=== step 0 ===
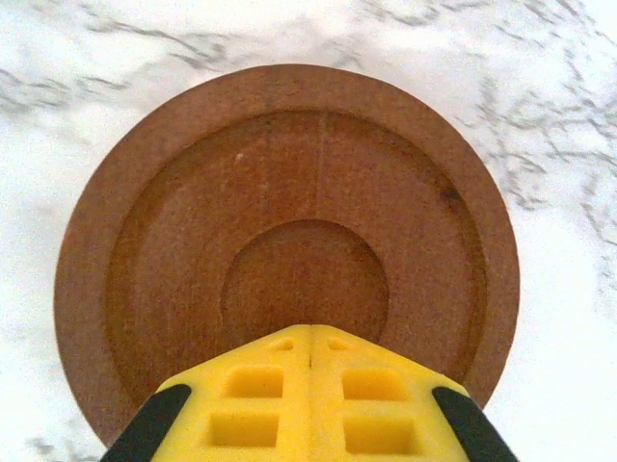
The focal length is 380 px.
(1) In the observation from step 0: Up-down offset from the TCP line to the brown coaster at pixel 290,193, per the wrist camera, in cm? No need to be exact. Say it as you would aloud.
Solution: four centimetres up
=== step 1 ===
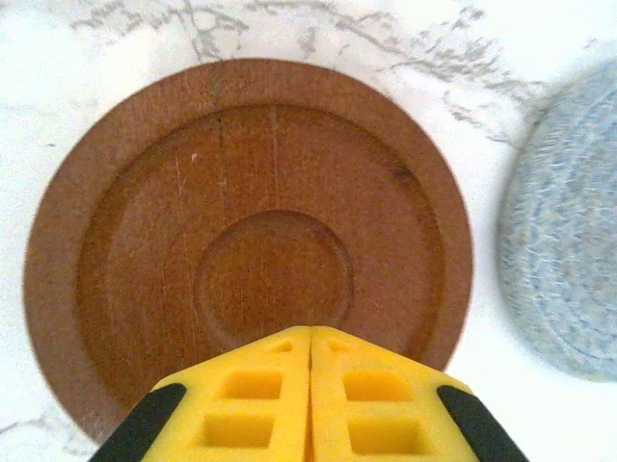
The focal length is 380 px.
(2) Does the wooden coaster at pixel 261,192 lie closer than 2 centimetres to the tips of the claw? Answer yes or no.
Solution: no
